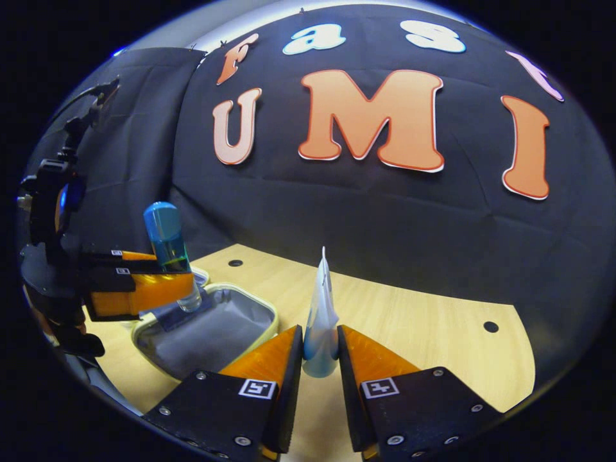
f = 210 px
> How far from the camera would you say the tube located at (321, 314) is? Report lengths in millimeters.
110
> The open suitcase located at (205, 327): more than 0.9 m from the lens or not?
no
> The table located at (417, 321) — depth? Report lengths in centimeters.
42.0
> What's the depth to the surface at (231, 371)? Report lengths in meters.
0.073
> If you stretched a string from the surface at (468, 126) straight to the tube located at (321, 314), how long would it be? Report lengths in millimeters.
509
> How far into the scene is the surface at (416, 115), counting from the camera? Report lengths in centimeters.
35.2
